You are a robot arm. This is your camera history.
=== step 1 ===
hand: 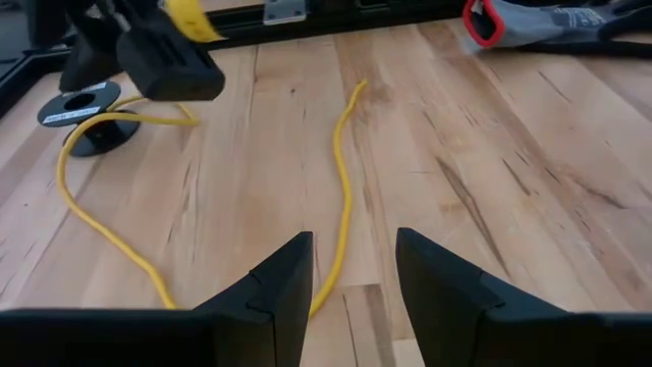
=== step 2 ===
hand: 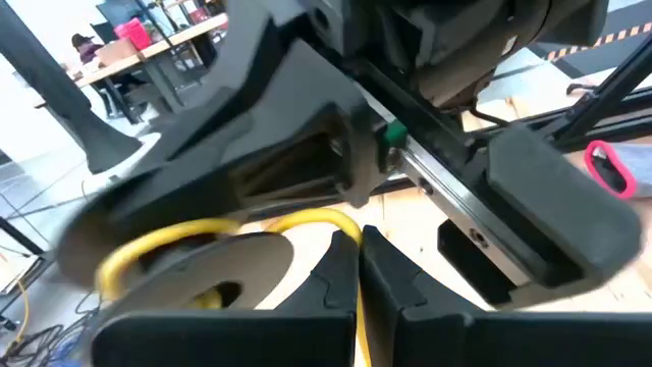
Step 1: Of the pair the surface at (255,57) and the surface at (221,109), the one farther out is the surface at (255,57).
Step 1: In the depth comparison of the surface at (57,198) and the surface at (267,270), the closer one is the surface at (267,270).
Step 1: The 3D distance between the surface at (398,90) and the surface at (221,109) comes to 167 mm.
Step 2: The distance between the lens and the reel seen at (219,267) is 102 mm.
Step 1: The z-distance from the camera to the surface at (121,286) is 197 mm.
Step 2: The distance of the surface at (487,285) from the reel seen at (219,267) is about 83 mm.
